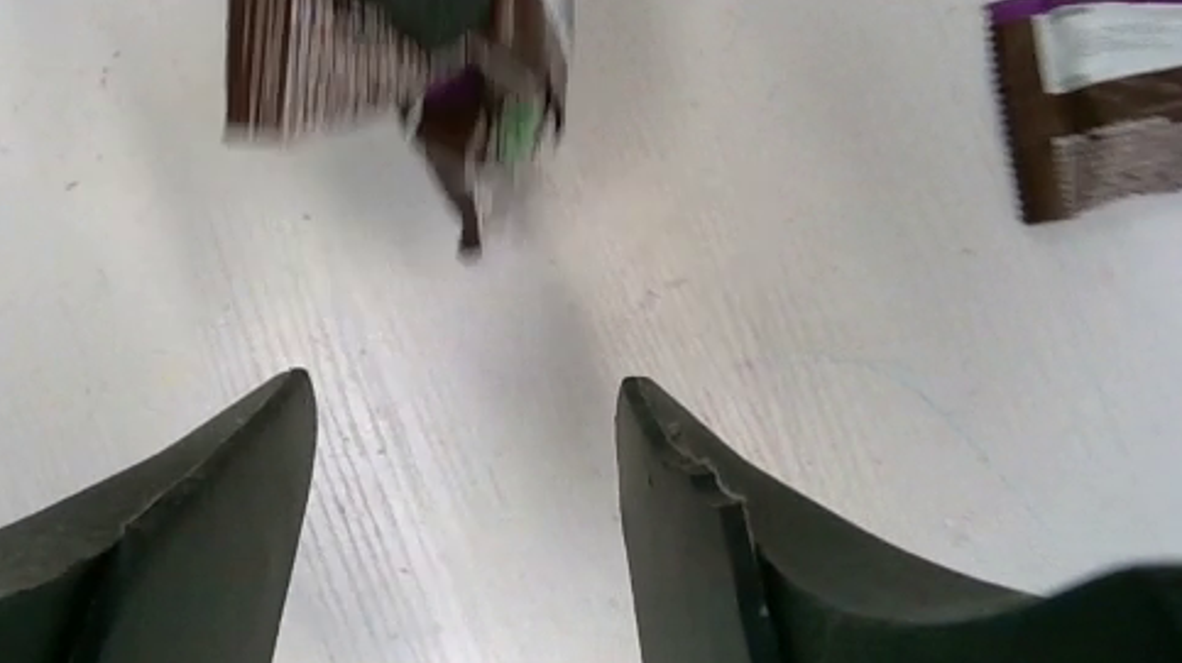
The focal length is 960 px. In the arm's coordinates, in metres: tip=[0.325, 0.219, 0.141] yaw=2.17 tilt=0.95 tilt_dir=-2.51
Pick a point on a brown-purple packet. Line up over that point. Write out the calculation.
Brown-purple packet: at (1131, 94)
Spot straight below the gripper: (503, 378)
Offset right in the picture ≈ 0.164 m
Offset up in the picture ≈ 0.076 m
Picture right, in the arm's axes = (cos(yaw), sin(yaw)) = (cos(2.17), sin(2.17)) = (-0.564, 0.826)
Picture up, in the arm's axes = (-sin(yaw), cos(yaw)) = (-0.826, -0.564)
Move = offset right × picture right + offset up × picture up = 0.164 × (-0.564, 0.826) + 0.076 × (-0.826, -0.564) = (-0.155, 0.093) m
New position = tip + move = (0.325, 0.219) + (-0.155, 0.093) = (0.170, 0.312) m
Distance to move = √((-0.155)² + 0.093²) = 0.181 m
Lined up before the move (within 0.02 m)? 0.181 ≥ 0.02, so no
